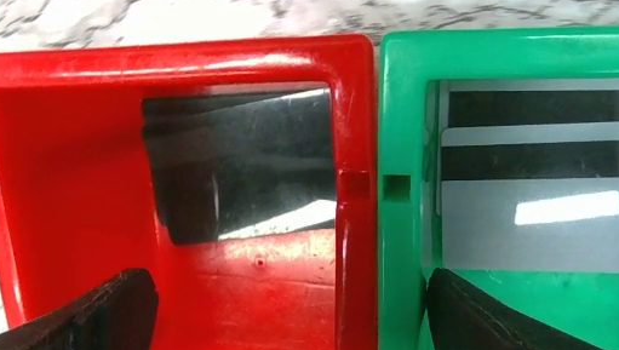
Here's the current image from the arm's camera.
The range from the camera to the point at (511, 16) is 17.7 centimeters.
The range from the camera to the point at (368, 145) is 12.4 centimeters.
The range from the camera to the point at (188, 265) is 22.0 centimeters.
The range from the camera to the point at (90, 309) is 10.6 centimeters.
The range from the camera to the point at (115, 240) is 19.8 centimeters.
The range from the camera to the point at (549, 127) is 17.5 centimeters.
